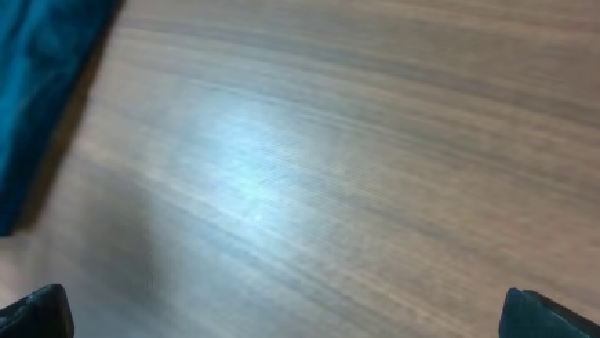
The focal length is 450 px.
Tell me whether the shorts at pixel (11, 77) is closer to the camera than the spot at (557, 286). Nope
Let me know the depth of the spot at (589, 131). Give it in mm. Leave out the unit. 268
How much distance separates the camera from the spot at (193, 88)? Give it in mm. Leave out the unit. 397
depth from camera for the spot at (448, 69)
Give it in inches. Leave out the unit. 12.4
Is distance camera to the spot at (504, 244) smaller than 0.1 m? Nope
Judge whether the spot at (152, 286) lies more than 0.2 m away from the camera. Yep
